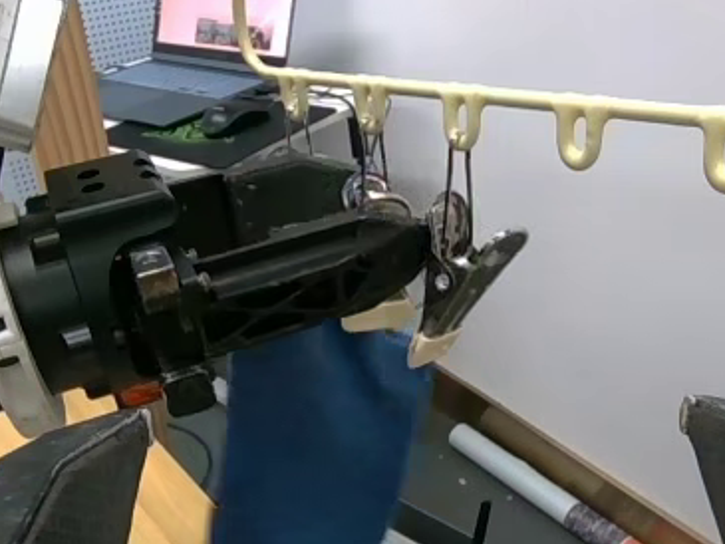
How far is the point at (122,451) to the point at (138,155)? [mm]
Taking depth into account, the point at (122,451) and the point at (138,155) are 125 millimeters apart.
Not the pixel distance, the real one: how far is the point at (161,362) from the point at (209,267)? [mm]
From the point at (161,362) to the point at (209,267) it is 26 millimeters.
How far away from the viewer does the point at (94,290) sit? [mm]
The range from the camera to the point at (94,290) is 177 millimeters.
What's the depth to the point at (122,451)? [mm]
The estimated depth of the point at (122,451) from the camera is 91 millimeters.
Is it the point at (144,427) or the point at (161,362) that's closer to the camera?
Of the point at (144,427) and the point at (161,362), the shallower in depth is the point at (144,427).
